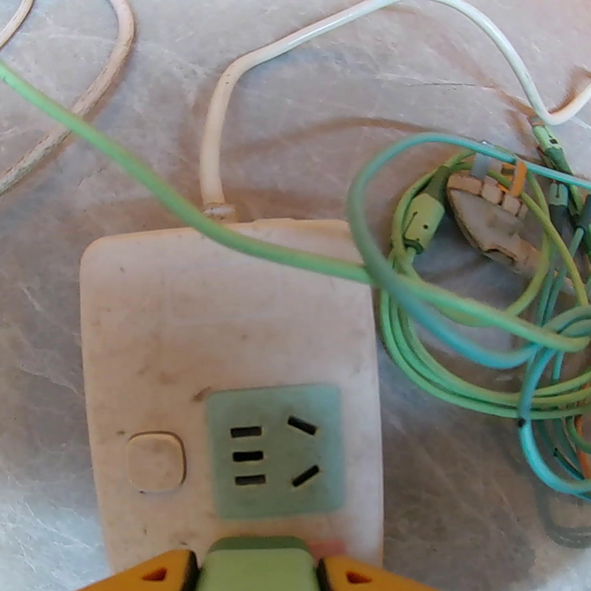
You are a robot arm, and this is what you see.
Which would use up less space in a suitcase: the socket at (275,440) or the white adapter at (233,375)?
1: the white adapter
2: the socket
2
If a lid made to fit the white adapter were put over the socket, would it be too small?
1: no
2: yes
1
